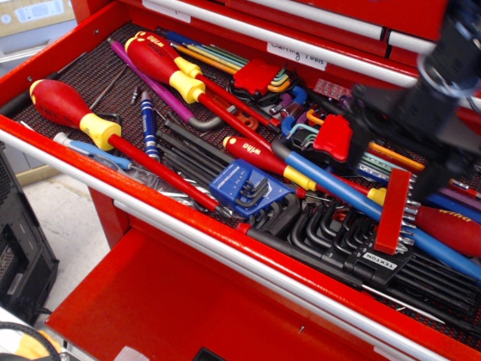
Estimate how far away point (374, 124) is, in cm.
36.4
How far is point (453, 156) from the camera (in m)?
0.353
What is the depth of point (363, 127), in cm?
35.9
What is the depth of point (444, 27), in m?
0.296
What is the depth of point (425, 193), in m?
0.379
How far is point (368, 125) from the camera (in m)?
0.358
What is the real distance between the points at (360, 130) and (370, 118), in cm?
1.1
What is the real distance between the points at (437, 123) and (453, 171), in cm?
3.9
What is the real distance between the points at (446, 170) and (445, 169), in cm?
0.1
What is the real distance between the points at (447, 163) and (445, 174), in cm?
0.7
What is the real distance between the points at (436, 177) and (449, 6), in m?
0.121
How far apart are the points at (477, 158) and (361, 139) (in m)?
0.078
